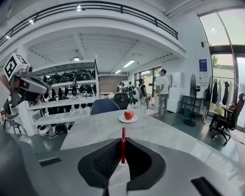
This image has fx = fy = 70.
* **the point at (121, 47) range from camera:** 7.7 ft
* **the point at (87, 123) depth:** 1.6 ft
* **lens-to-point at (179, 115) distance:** 6.6 ft
